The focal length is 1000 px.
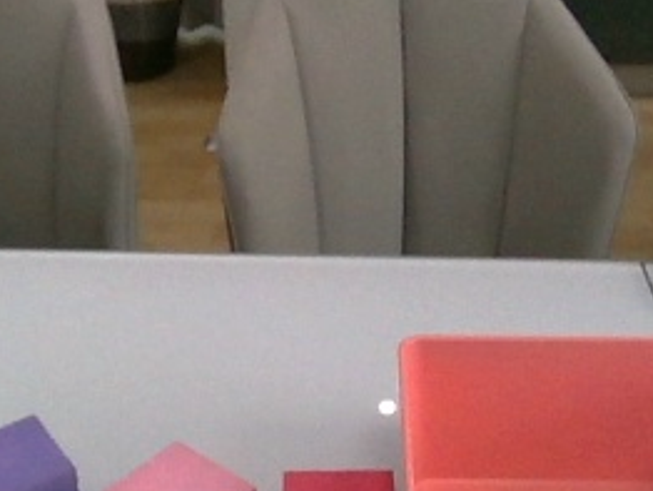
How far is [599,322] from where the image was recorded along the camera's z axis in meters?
0.81

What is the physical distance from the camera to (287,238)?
104.5 centimetres

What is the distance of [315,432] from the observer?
672 mm

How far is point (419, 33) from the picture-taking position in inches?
41.89

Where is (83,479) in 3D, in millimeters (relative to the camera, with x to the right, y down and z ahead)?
(-158, 152, 629)

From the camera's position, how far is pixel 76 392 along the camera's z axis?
71.8 centimetres

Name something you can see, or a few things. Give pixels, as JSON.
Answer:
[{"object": "pink tray", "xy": [619, 365]}]

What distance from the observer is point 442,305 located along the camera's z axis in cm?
84.6

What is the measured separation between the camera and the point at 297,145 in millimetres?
1046

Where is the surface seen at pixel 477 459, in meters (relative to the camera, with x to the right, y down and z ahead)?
(0.094, 0.135, 0.616)

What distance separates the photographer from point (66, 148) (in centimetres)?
112.1
